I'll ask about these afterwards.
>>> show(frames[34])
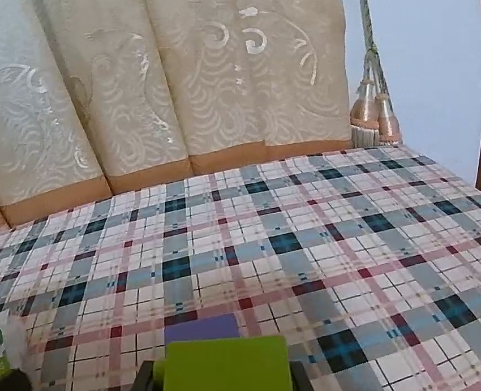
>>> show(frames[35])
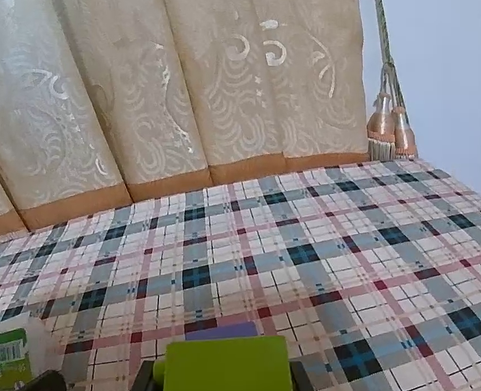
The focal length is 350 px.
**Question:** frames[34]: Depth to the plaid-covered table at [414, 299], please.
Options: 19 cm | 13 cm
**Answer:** 19 cm

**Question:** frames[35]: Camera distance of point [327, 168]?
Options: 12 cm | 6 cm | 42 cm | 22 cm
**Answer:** 42 cm

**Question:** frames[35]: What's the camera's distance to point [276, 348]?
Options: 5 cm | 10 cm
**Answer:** 10 cm

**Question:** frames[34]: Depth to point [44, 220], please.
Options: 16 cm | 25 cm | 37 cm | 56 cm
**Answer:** 37 cm

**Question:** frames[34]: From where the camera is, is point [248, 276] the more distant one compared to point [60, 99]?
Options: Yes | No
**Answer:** No

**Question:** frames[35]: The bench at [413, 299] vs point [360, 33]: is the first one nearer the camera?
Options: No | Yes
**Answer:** Yes

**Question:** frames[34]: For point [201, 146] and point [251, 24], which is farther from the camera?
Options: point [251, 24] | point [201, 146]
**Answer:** point [201, 146]

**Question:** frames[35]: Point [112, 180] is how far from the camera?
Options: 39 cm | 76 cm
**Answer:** 39 cm

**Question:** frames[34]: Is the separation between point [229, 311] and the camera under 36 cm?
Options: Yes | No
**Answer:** Yes

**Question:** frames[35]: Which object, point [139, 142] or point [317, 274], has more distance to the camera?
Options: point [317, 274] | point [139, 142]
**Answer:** point [139, 142]

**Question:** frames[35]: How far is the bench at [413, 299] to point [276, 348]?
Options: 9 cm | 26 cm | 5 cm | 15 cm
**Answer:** 15 cm

